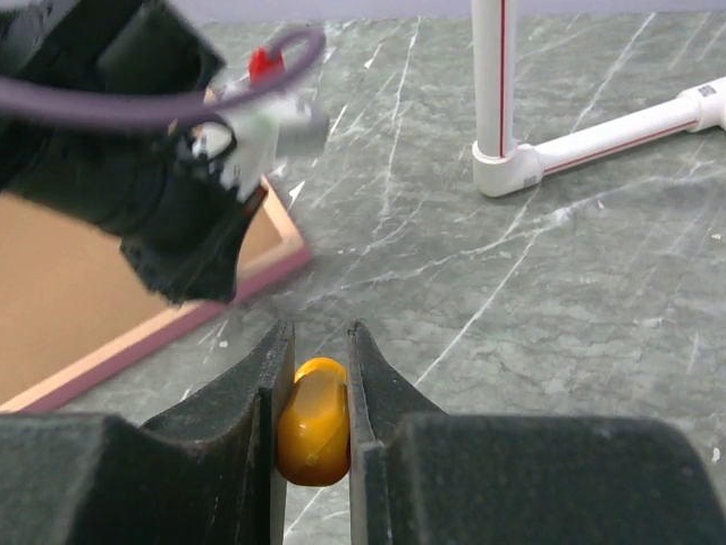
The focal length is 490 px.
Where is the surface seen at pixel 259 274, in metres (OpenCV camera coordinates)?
(-0.087, 0.001, 0.407)

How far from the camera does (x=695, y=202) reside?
0.370 metres

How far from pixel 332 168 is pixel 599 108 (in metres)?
0.245

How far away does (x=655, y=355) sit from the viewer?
0.316 metres

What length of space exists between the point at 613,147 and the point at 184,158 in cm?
32.1

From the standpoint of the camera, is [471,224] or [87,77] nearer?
[87,77]

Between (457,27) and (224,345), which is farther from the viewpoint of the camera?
(457,27)

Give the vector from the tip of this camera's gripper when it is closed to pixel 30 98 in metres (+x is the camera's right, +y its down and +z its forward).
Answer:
(-0.111, -0.083, 0.026)

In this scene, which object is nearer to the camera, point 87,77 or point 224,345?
point 87,77

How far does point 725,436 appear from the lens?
284 millimetres

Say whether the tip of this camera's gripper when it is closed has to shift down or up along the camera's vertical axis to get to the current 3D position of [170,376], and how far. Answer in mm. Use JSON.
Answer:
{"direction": "down", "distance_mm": 64}

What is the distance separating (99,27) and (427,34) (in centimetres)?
44.0

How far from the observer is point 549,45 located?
504 mm

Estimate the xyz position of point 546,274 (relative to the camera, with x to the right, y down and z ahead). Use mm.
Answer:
(133, 1, 364)

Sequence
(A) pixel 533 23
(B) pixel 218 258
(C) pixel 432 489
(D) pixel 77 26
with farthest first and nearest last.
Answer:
(A) pixel 533 23, (B) pixel 218 258, (D) pixel 77 26, (C) pixel 432 489

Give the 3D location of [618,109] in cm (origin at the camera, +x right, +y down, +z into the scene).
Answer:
(22.3, -14.2, 43.6)

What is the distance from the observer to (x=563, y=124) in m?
0.441

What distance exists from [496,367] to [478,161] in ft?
0.506

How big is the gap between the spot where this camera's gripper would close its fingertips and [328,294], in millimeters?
248

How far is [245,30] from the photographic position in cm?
66.7

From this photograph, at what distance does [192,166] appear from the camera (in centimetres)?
27.8

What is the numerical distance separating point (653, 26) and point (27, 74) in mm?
535

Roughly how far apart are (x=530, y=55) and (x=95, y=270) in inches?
18.91

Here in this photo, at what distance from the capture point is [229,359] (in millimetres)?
382

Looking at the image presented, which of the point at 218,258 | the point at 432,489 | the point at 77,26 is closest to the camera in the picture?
the point at 432,489

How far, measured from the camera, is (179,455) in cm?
4.3

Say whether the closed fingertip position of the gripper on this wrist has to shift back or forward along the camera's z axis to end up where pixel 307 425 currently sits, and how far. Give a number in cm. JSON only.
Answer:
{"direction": "back", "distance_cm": 5.2}
